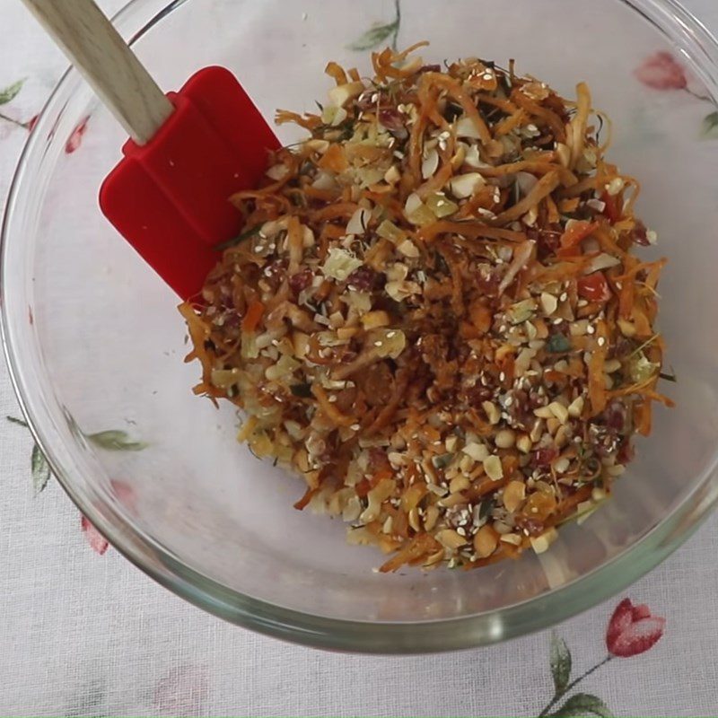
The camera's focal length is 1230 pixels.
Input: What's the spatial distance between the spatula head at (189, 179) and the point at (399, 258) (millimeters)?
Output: ~77 millimetres
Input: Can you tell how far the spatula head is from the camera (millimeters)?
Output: ~418 millimetres
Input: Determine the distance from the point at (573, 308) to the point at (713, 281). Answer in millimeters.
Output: ~52 millimetres
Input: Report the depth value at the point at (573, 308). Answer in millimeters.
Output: ~401 millimetres
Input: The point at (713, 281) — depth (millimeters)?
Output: ~414 millimetres
